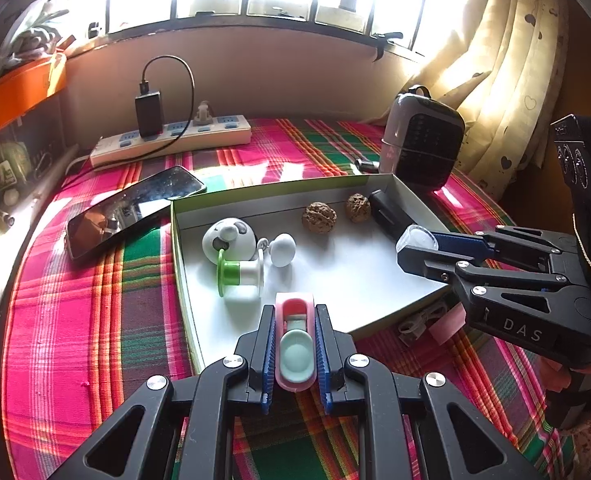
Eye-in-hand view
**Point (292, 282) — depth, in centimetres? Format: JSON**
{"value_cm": 19.2}

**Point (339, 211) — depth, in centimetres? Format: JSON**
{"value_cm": 25.9}

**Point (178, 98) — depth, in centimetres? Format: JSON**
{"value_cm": 39.7}

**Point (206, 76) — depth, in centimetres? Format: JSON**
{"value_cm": 38.9}

